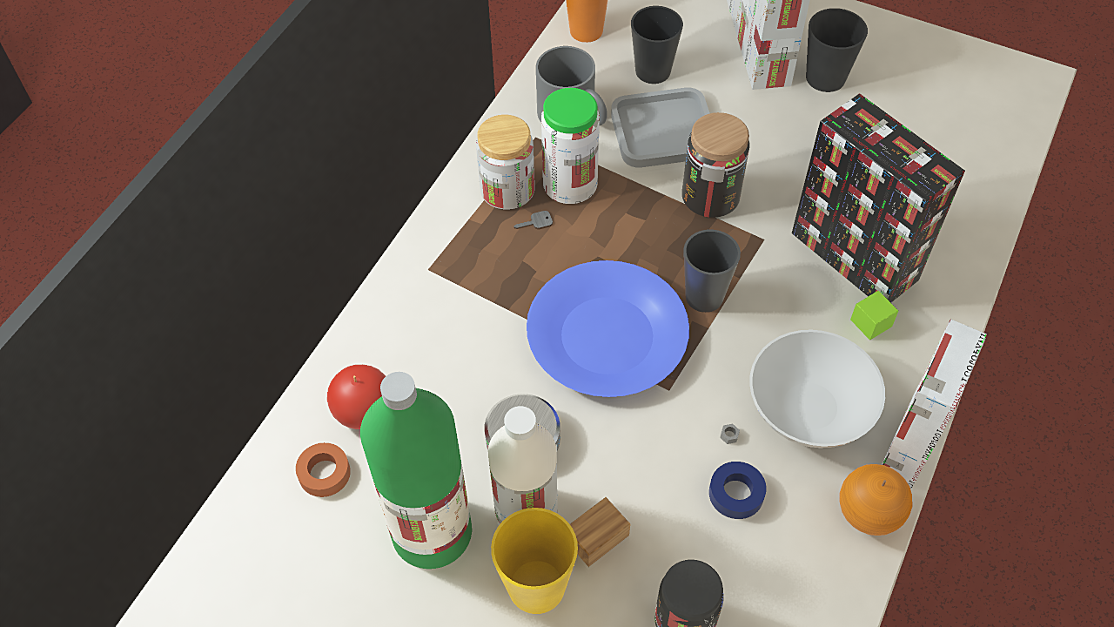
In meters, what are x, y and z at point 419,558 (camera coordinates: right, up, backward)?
(-0.144, -0.257, -1.247)

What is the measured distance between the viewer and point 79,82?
116.47 inches

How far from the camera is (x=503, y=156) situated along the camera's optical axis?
4.766 ft

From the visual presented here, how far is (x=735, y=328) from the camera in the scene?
1.436m

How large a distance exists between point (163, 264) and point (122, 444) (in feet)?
0.853

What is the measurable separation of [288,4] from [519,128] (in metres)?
1.858

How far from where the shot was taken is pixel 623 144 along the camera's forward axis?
5.190ft

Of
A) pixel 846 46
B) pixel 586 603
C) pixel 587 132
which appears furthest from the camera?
pixel 846 46

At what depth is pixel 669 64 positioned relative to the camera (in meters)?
1.639

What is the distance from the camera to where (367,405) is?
131.5 cm

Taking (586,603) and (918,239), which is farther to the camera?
(918,239)

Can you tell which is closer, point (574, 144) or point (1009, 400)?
point (574, 144)

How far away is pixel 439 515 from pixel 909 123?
2.876 feet

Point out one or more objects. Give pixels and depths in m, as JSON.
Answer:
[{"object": "jar", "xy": [715, 165], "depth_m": 1.442}]

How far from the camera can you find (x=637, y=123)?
1620 millimetres

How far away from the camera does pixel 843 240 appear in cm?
143.5

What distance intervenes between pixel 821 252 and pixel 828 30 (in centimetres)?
35.1

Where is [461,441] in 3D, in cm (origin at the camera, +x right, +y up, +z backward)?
(-10.9, -14.6, -135.4)
